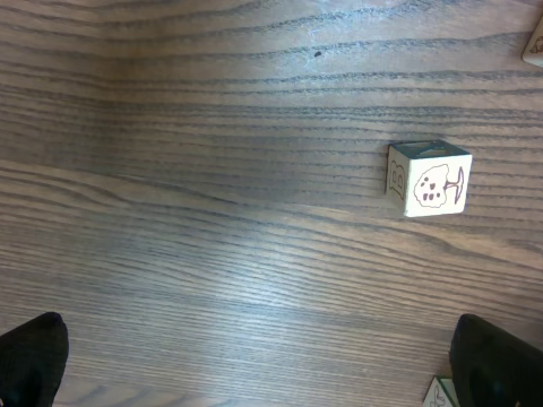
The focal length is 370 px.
How much does the wrist need to advance for the fingertips to be even with the white block at x=429, y=164 in inches?
3.7

Is the white block at x=429, y=164 left or right of the robot hand?
right

